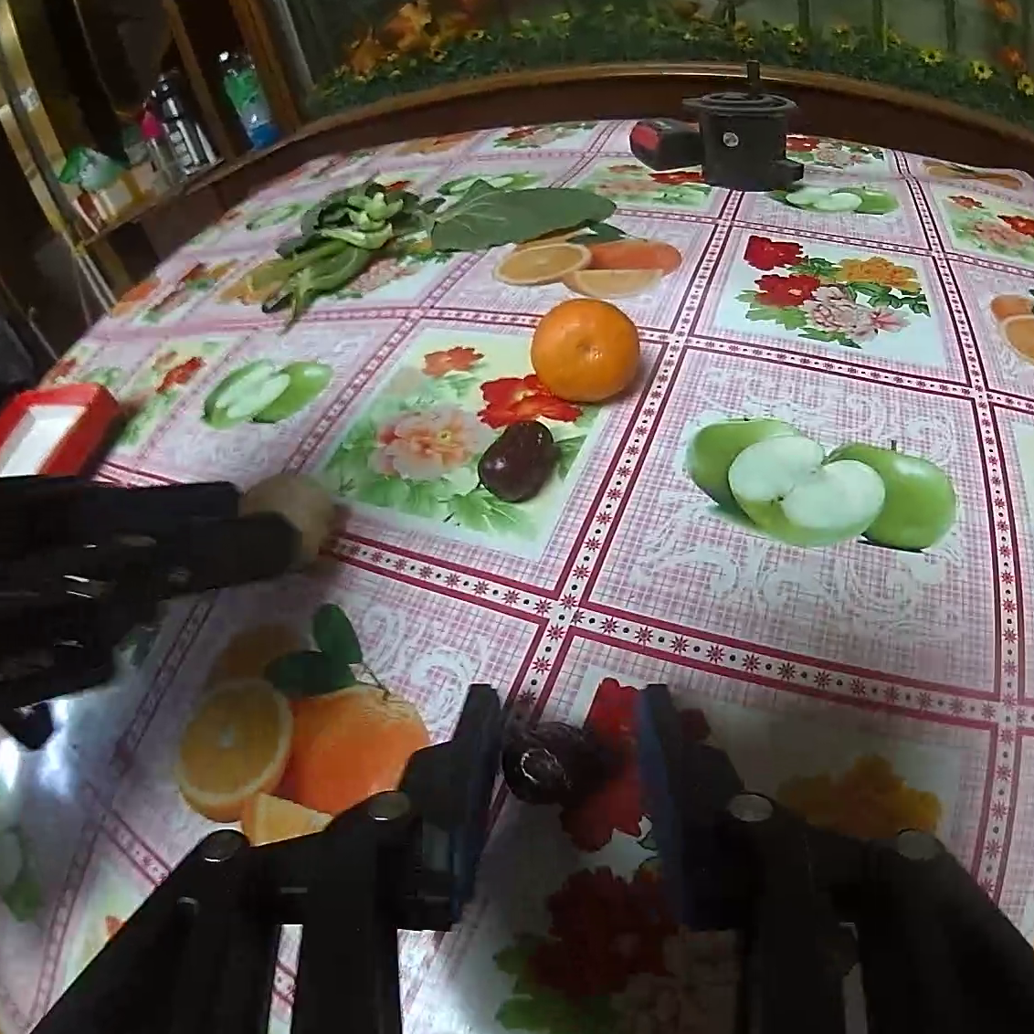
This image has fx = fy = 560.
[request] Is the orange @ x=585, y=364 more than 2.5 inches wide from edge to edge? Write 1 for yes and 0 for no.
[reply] 0
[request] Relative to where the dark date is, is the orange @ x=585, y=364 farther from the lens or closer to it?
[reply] farther
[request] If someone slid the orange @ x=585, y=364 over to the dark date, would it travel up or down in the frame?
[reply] down
